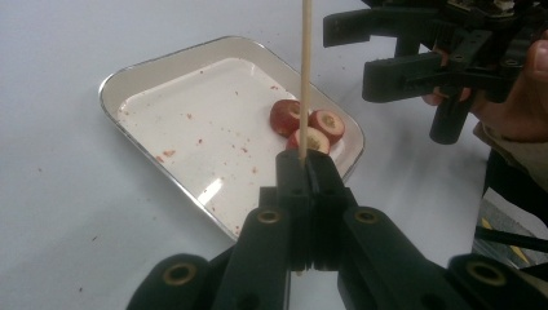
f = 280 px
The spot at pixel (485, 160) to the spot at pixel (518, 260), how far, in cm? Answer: ~152.6 centimetres
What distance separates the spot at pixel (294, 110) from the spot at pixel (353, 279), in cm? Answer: ~15.6 centimetres
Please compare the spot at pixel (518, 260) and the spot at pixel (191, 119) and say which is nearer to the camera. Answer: the spot at pixel (191, 119)
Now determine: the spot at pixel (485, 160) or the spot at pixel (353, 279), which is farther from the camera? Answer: the spot at pixel (485, 160)
